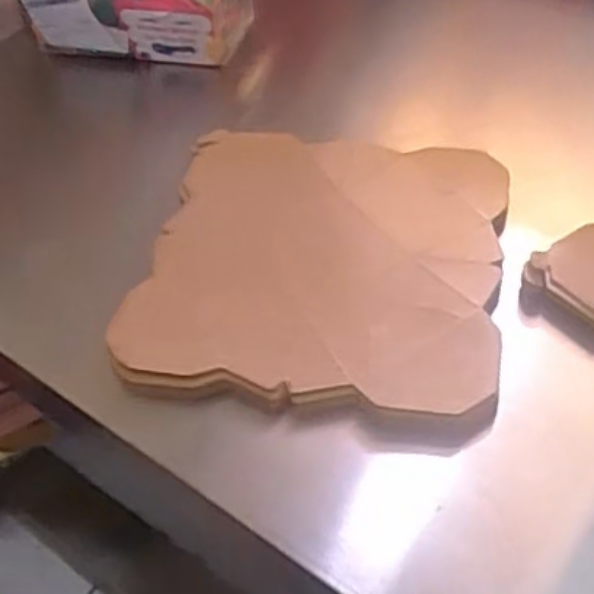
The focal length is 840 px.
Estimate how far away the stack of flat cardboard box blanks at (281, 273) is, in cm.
57.8
